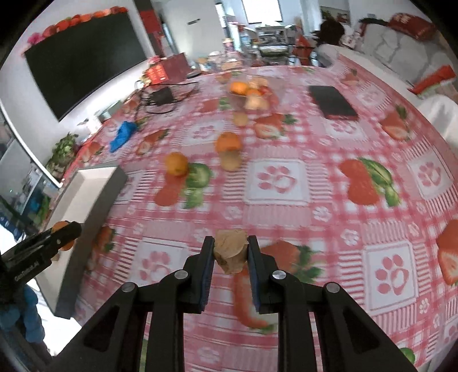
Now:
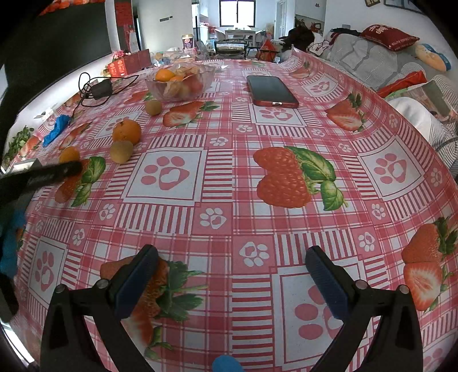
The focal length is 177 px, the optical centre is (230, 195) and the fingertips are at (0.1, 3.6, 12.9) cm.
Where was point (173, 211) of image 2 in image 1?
[292, 209]
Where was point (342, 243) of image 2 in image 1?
[399, 230]
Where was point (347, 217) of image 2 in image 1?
[401, 211]
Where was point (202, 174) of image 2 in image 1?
[306, 181]
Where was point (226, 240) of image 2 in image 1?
[332, 229]
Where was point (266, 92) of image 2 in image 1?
[331, 105]
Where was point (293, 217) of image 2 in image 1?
[369, 211]
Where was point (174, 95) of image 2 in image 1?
[255, 108]
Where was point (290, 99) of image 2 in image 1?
[351, 111]
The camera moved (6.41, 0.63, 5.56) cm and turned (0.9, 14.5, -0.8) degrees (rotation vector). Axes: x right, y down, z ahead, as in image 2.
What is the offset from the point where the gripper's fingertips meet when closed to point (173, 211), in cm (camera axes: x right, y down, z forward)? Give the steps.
Same point in image 1: (292, 209)
Lens distortion: too large to triangulate
Depth by eye ≈ 13.4 cm
Right of the camera ≈ -4.6 cm
Down from the camera ≈ 1.2 cm
From the fingertips = (right, down, depth) - fingertips = (-4.6, 1.2, 13.4) - (0.1, 3.6, 12.9) = (-4.7, -2.4, 0.5) cm
Is that point where the fingertips would close? no
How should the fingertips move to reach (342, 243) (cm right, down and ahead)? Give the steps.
Same point in image 1: (399, 230)
Lens distortion: too large to triangulate
Depth by eye ≈ 11.3 cm
Right of the camera ≈ 8.6 cm
Down from the camera ≈ 3.7 cm
From the fingertips = (right, down, depth) - fingertips = (8.6, 3.7, 11.3) - (0.1, 3.6, 12.9) = (8.5, 0.1, -1.6) cm
Is that point where the fingertips would close? no
